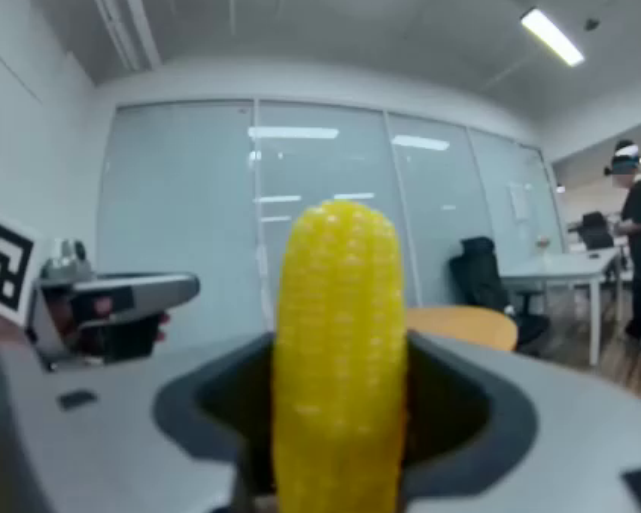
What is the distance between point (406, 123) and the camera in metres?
1.800

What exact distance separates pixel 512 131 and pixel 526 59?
1.026 m

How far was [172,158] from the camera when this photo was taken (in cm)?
133.6

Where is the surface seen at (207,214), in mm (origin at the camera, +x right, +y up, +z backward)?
(-734, 254, -1390)

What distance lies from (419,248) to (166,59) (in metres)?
2.657

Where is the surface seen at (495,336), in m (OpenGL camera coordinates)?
(0.708, -0.352, -0.782)

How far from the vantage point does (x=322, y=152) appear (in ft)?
5.208

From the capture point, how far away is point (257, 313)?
1.443m

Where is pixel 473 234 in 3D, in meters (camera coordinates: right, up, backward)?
(1.452, 0.177, -1.908)

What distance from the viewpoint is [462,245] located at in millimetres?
1678

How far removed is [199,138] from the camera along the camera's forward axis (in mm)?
1384

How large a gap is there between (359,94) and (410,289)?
1734 mm

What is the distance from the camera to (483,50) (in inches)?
74.70

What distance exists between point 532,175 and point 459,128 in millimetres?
1595

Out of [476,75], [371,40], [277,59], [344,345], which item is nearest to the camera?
[344,345]

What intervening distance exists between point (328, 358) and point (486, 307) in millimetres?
1904

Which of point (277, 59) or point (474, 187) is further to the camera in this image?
point (474, 187)

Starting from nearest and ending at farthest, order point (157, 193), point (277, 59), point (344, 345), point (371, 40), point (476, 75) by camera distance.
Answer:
point (344, 345) → point (157, 193) → point (277, 59) → point (371, 40) → point (476, 75)

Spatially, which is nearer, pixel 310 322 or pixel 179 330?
pixel 310 322

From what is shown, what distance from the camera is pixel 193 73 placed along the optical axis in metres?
1.363

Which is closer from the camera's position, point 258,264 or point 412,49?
point 258,264

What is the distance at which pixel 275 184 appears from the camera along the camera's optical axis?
4.912 ft

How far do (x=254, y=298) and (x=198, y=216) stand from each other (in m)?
0.636
